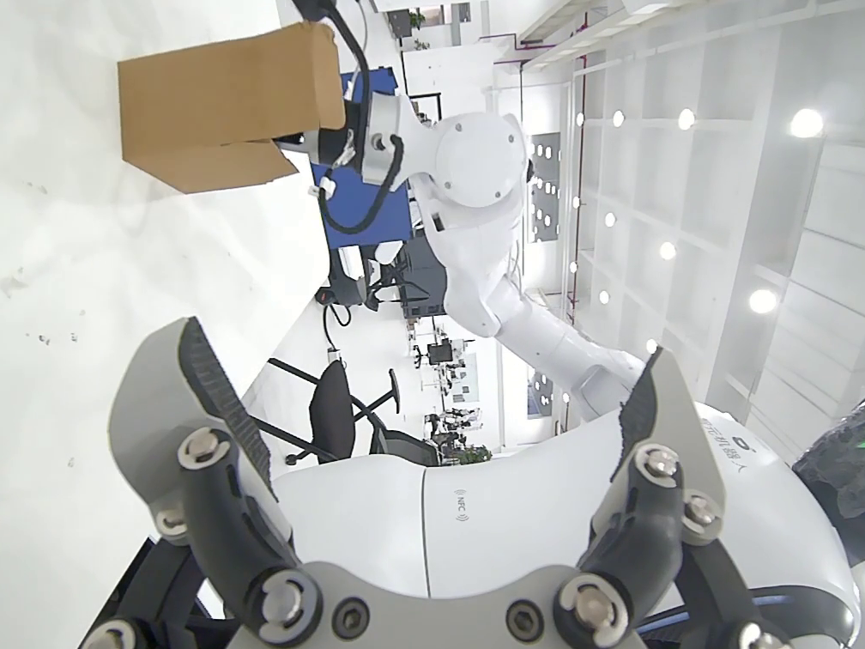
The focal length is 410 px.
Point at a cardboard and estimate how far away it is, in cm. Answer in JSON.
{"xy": [203, 113], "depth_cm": 29.8}
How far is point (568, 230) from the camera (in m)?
6.703
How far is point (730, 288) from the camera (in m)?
4.126
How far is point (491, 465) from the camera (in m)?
0.492
